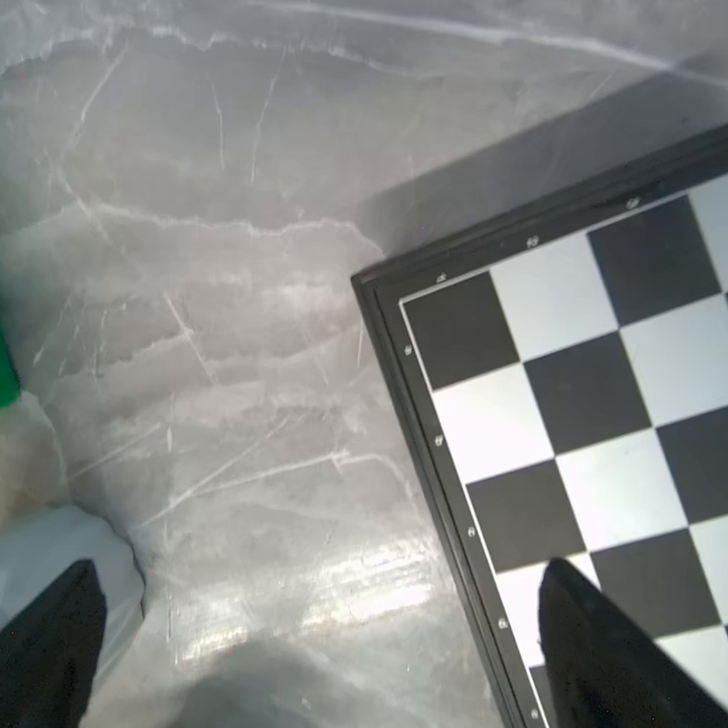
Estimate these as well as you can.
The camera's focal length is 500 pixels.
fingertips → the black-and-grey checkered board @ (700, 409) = 15.9 cm
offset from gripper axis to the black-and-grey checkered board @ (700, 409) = Right by 13.5 cm, then down by 2.2 cm
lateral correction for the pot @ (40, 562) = Left
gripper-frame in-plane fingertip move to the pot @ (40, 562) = Left by 12.9 cm, then down by 11.1 cm
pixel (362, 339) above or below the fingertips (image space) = Above
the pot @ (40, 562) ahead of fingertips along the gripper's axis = 9.0 cm
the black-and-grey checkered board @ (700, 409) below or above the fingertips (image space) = Above
